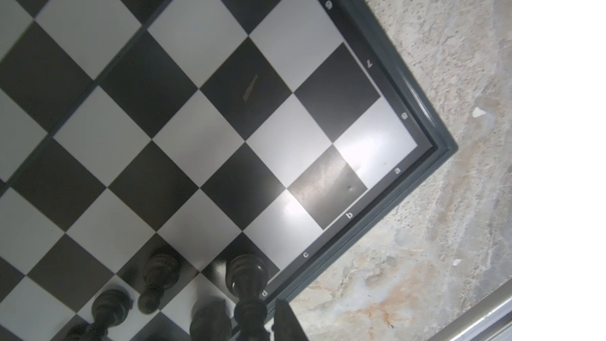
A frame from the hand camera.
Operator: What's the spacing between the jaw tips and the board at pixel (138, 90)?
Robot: 93 millimetres
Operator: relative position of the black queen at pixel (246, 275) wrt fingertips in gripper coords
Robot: Left: 1 millimetre, then up: 2 millimetres, then forward: 16 millimetres
